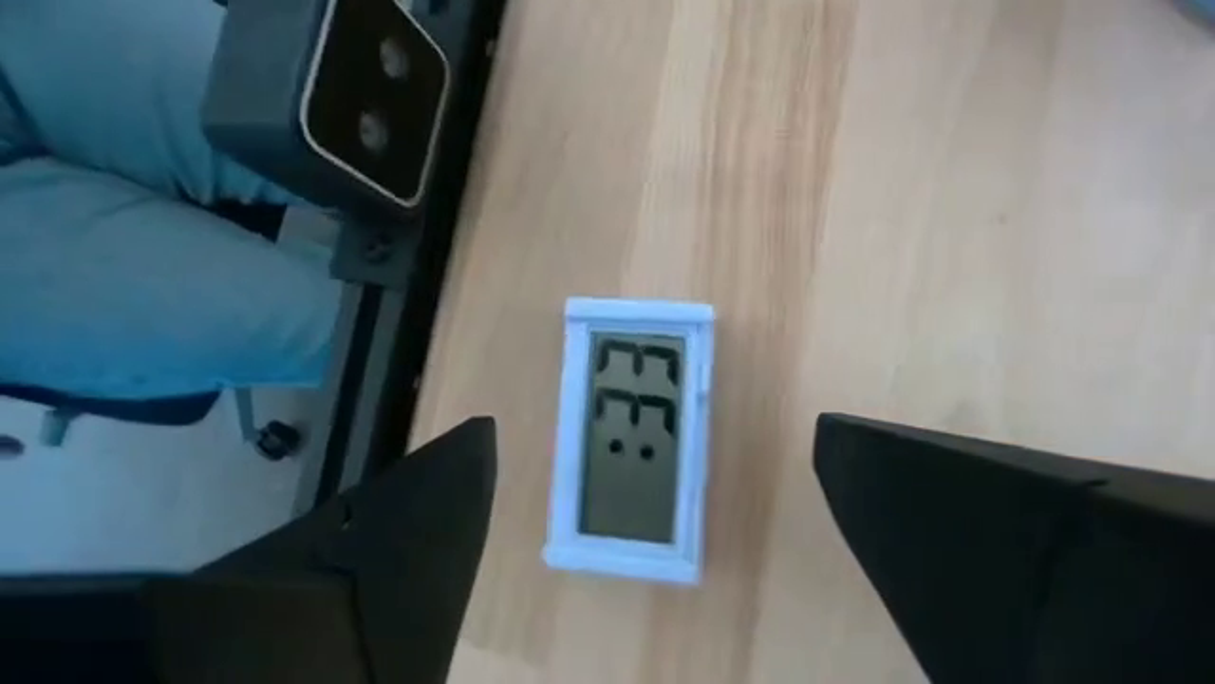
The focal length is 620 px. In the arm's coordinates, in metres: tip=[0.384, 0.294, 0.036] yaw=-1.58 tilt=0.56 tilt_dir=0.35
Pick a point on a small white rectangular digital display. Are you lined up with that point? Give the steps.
Small white rectangular digital display: pixel (635, 436)
Where the gripper would land: (683, 442)
Error right in the image ~ -0.011 m
Error up in the image ~ 0.002 m
Image right, in the arm's axes = (cos(yaw), sin(yaw)) = (cos(-1.58), sin(-1.58)) = (-0.009, -1.000)
Image up, in the arm's axes = (-sin(yaw), cos(yaw)) = (1.000, -0.009)
Move = error right * image right + error up * image up = -0.011 * (-0.009, -1.000) + 0.002 * (1.000, -0.009) = (0.002, 0.011) m
Target = tip + move = (0.384, 0.294) + (0.002, 0.011) = (0.386, 0.305) m
Distance to move = sqrt(0.002**2 + 0.011**2) = 0.011 m
Lined up (within 0.02 m)? 0.011 < 0.02, so yes
